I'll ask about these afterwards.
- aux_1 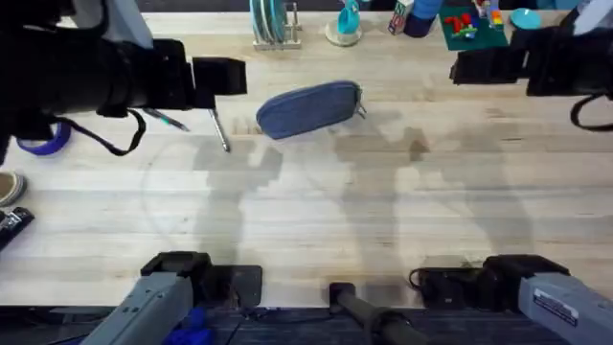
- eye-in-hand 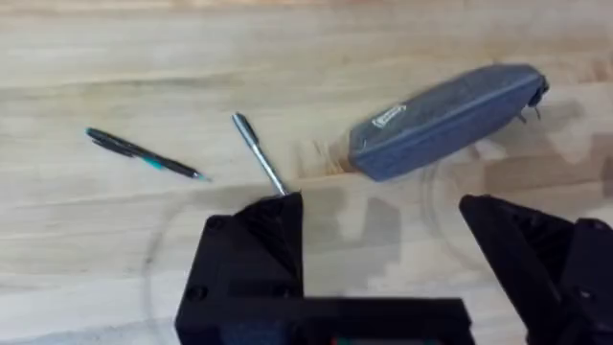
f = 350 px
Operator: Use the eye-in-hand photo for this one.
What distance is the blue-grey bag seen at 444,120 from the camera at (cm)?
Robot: It's 34.5 cm away.
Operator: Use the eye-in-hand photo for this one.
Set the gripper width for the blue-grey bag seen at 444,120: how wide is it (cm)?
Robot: Approximately 7.8 cm.
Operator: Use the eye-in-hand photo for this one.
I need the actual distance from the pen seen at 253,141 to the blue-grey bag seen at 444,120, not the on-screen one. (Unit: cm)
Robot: They're about 21.0 cm apart.
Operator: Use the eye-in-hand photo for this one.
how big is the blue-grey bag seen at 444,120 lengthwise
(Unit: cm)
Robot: I'd guess 21.9 cm.
